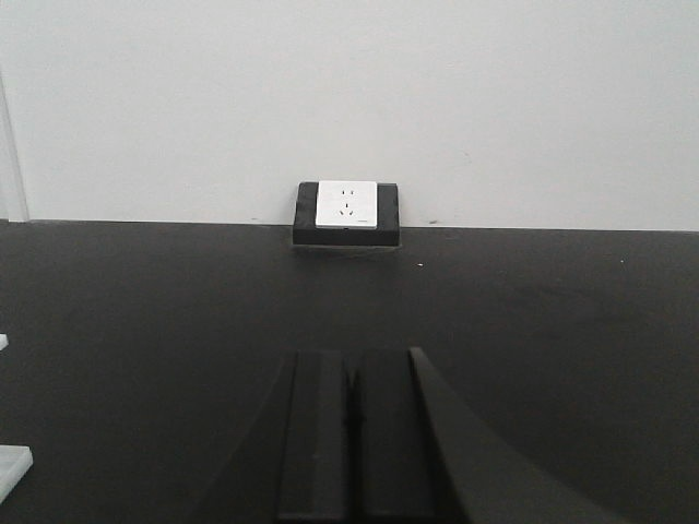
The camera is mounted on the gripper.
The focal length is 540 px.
**distance from camera to the spot at (68, 51)? Report lengths in centimeters.**
75.9 cm.

**distance from camera to the spot at (107, 298)? Report lengths in centimeters.**
59.1 cm.

**distance from camera to the spot at (220, 123)? Report lengths in centimeters.**
78.5 cm.

**distance from camera to the spot at (475, 292)? Report lengths in centimeters.**
61.2 cm.

**distance from camera to the spot at (283, 55)? Report lengths in centimeters.**
74.9 cm.

**distance from camera to the spot at (66, 471)? Report lengths in centimeters.**
35.3 cm.

**distance from camera to the spot at (577, 255)? Report lengths in centimeters.**
71.6 cm.

